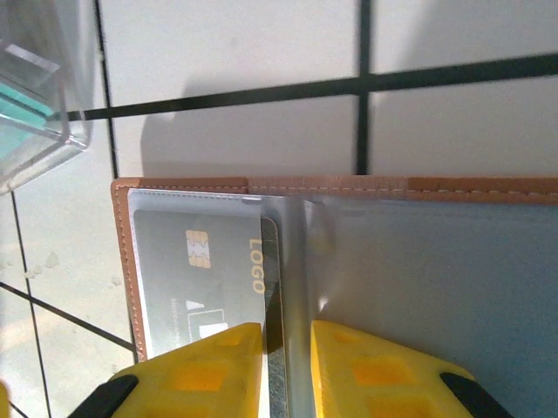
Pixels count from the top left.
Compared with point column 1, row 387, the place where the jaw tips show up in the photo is higher.
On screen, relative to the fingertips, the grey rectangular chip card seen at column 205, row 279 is higher.
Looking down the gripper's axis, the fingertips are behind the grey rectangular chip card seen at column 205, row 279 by 0.6in.
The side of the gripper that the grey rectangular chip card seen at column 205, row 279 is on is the left.
